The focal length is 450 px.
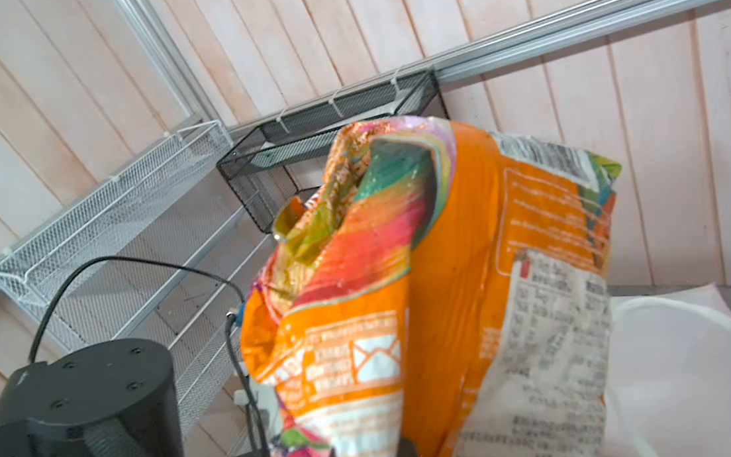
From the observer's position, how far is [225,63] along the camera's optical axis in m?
0.74

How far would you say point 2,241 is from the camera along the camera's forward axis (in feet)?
1.94

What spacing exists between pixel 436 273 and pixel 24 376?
7.89 inches

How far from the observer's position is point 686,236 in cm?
55.5

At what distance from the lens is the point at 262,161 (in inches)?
25.02

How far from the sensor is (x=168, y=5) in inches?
28.23

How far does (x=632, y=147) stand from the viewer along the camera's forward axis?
0.52 metres

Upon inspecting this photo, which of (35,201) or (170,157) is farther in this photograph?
(170,157)

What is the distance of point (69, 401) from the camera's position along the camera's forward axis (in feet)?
0.59

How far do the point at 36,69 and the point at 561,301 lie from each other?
2.516 feet

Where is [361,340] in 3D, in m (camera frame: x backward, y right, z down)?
(-0.076, -0.001, 0.018)

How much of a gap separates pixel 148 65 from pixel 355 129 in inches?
30.55

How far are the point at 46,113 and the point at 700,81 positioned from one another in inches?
32.42

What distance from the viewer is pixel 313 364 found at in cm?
7.9

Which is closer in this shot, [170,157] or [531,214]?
[531,214]

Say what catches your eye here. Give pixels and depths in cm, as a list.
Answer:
- crumpled orange snack packet [452,304]: 8.9 cm

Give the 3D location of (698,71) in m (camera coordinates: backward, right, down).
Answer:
(-0.450, 0.344, -0.153)

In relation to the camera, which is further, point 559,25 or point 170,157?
point 170,157
